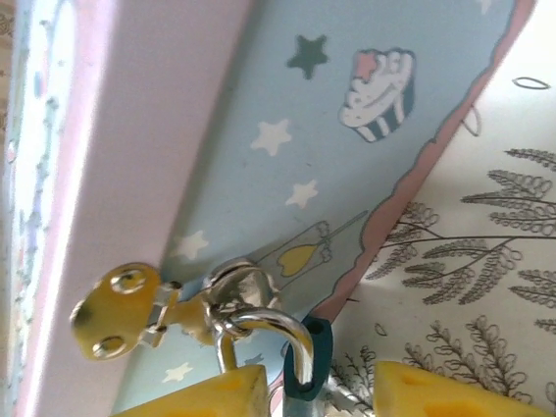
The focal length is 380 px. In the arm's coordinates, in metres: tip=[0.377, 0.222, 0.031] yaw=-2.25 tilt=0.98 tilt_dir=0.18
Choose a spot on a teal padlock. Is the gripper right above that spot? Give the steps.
Teal padlock: at (304, 399)
Spot straight below the gripper: (321, 381)
Error right in the picture: about -0.007 m
Error up in the picture: about -0.006 m
Picture right, in the arm's axes = (cos(yaw), sin(yaw)) = (cos(-2.25), sin(-2.25)) = (-0.628, -0.778)
Picture up, in the arm's axes = (-sin(yaw), cos(yaw)) = (0.778, -0.628)
Move = error right * picture right + error up * picture up = -0.007 * (-0.628, -0.778) + (-0.006) * (0.778, -0.628) = (0.000, 0.009) m
Target = tip + move = (0.377, 0.222) + (0.000, 0.009) = (0.377, 0.231) m
Distance to move = sqrt(0.000^2 + 0.009^2) = 0.009 m
Lined up (within 0.02 m)? 0.009 < 0.02, so yes
